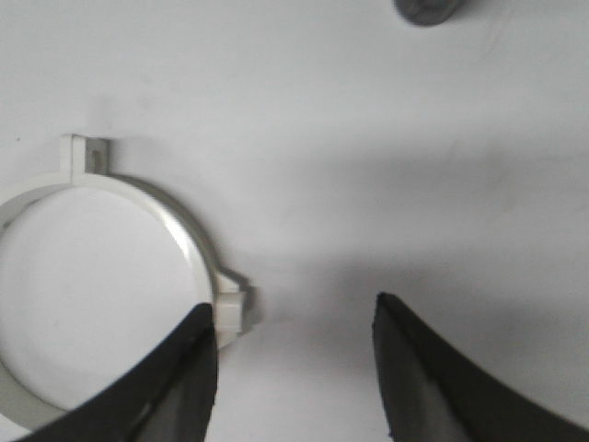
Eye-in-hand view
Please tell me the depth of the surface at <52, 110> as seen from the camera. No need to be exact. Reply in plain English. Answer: The surface at <52, 110> sits about 8 in away.
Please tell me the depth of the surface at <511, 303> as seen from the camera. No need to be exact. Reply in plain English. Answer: The surface at <511, 303> sits about 8 in away.
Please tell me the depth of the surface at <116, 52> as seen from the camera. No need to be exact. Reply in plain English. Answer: The surface at <116, 52> sits about 8 in away.
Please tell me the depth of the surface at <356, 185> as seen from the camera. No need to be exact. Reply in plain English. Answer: The surface at <356, 185> sits about 8 in away.
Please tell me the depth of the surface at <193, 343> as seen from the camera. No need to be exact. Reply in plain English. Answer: The surface at <193, 343> sits about 4 in away.
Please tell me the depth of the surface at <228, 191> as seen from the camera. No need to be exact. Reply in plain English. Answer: The surface at <228, 191> sits about 8 in away.
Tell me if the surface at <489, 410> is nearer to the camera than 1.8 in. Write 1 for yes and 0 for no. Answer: 0
